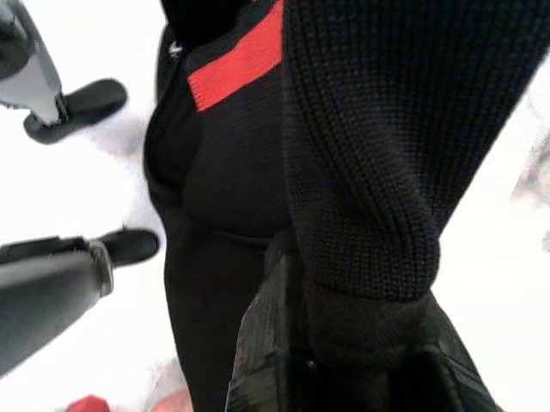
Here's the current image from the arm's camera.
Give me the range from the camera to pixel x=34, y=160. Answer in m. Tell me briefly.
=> Pixel x=34, y=160 appears at a camera distance of 0.632 meters.
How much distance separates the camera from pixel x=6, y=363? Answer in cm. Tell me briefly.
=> The distance between the lens and pixel x=6, y=363 is 21.8 centimeters.
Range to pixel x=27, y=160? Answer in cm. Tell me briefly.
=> Pixel x=27, y=160 appears at a camera distance of 63.0 centimeters.
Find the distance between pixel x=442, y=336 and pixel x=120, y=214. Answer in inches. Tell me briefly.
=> From pixel x=442, y=336 to pixel x=120, y=214 it is 27.2 inches.
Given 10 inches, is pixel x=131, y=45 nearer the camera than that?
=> no
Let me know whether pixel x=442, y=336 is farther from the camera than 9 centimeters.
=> no
